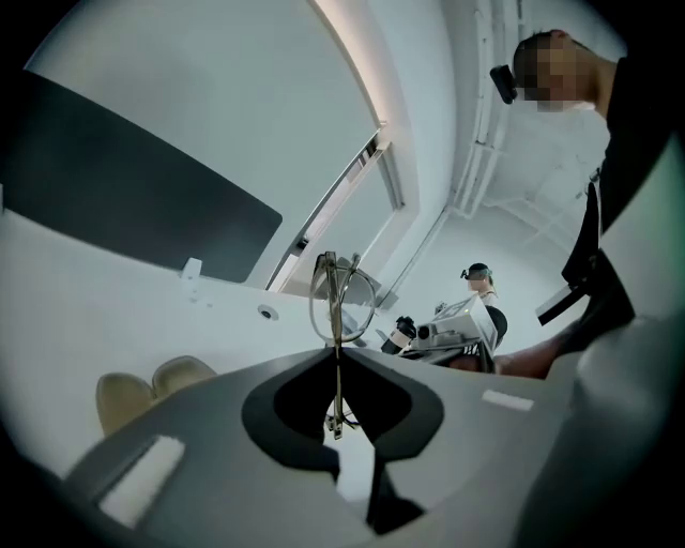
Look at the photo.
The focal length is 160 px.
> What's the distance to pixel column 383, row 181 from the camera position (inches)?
It's about 41.2 inches away.
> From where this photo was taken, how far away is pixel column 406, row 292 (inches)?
That's 99.6 inches.
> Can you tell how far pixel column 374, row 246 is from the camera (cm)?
148.8 centimeters from the camera.
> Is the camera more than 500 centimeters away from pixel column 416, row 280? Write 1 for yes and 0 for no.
0
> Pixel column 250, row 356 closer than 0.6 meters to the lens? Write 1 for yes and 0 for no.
1
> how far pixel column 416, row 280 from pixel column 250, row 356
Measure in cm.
Looks like 263.8 centimeters.
